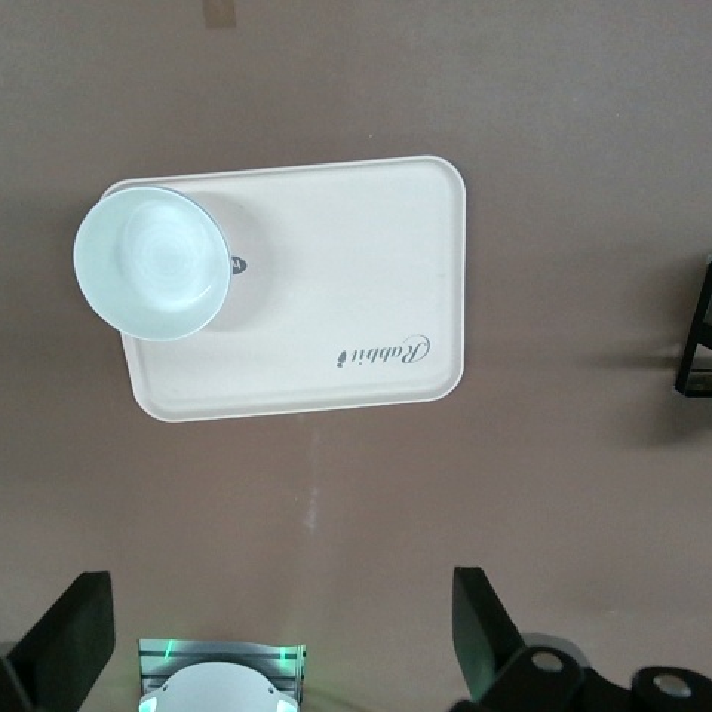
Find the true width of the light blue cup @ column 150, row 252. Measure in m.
0.118
